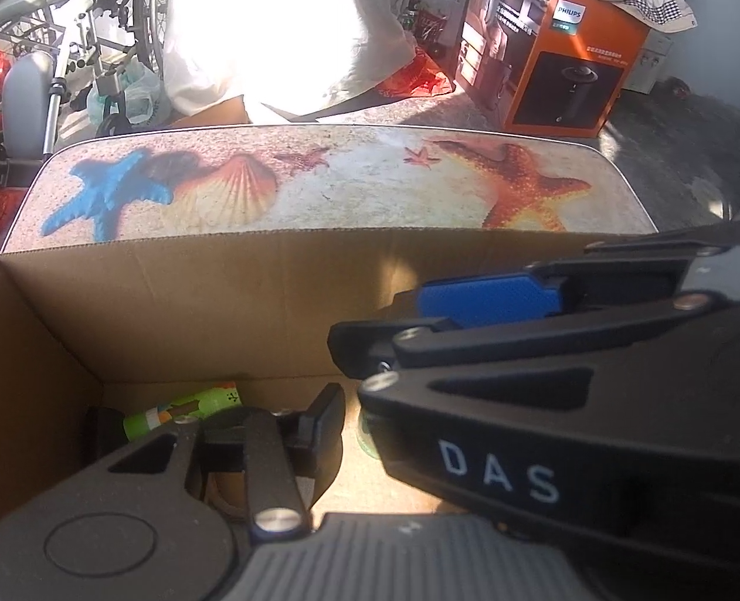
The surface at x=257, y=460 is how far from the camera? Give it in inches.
3.2 in.

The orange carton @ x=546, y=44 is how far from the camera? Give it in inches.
39.5 in.

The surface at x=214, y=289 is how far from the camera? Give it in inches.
6.7 in.

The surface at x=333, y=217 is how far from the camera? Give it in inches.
12.5 in.

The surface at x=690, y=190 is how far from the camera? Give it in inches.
51.4 in.

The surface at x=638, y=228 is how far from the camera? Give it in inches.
14.1 in.

